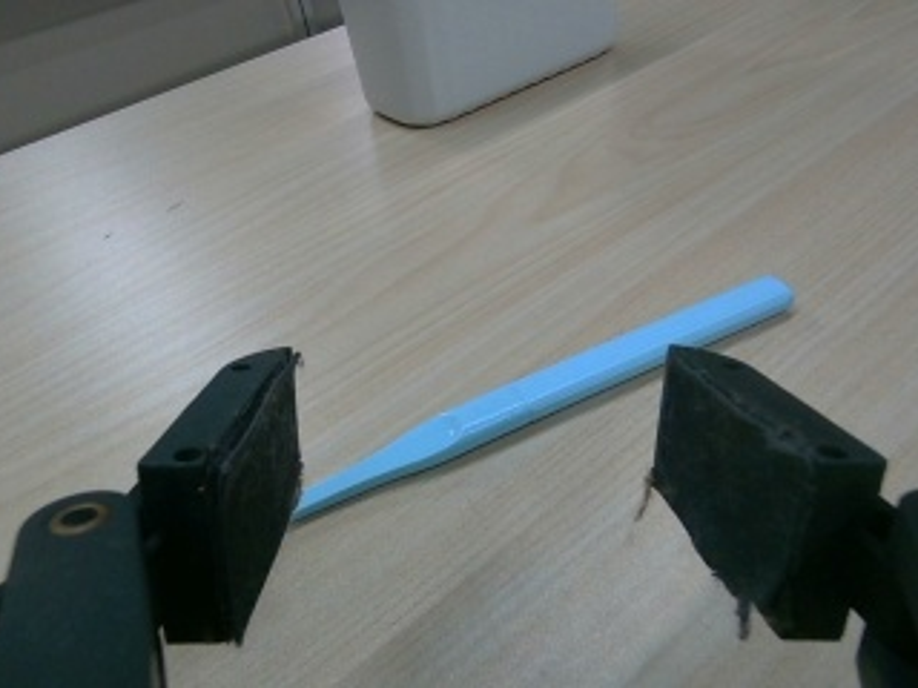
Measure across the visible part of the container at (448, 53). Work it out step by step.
Physical size ≈ 11.7 cm
Edges: (357, 63), (575, 63)
Size in pixels = 575 - 357 = 218 px
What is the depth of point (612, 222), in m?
0.226
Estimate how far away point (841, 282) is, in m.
0.182
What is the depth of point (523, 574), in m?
0.132
